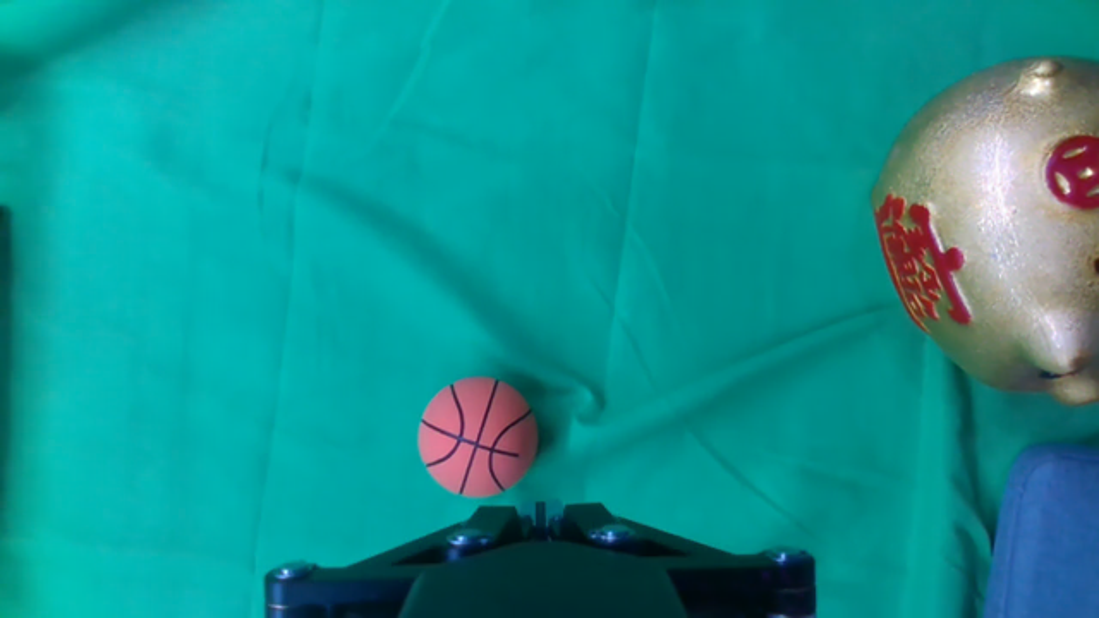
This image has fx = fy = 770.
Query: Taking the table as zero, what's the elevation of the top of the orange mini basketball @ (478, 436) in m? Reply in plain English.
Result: Its top is 0.054 metres up.
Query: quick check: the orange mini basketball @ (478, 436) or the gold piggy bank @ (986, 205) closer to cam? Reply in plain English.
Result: the gold piggy bank
